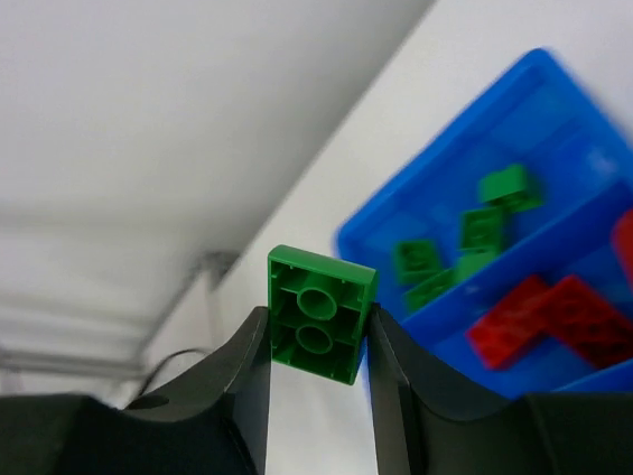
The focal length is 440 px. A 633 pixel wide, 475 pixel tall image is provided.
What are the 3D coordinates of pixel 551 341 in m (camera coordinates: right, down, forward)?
(0.154, 0.068, 0.280)

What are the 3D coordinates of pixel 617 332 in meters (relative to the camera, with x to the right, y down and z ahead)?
(0.166, 0.052, 0.234)

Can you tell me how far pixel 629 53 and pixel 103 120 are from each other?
0.565 m

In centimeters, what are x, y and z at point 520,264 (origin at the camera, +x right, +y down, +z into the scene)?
(13.1, 1.8, 27.8)

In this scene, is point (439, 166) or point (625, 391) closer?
point (625, 391)

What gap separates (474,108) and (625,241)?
12.2 centimetres

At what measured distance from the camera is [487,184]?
321 mm

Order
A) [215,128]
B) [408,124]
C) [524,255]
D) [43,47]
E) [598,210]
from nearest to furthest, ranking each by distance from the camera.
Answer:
1. [598,210]
2. [524,255]
3. [408,124]
4. [43,47]
5. [215,128]

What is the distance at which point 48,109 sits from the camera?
55.4 centimetres

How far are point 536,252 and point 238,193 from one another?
20.59 inches

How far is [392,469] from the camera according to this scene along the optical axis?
0.313 ft

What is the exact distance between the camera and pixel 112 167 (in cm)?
63.2

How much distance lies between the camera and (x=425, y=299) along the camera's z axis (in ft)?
1.123

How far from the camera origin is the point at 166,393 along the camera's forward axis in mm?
78

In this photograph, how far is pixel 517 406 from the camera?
0.039 metres

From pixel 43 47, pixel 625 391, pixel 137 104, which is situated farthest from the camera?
pixel 137 104

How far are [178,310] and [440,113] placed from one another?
605mm

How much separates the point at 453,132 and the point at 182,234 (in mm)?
562

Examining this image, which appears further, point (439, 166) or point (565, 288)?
point (439, 166)

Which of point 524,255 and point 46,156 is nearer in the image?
point 524,255

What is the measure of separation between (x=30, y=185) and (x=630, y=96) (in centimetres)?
69.4

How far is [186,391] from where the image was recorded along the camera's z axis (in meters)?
0.078

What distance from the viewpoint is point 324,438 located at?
431mm
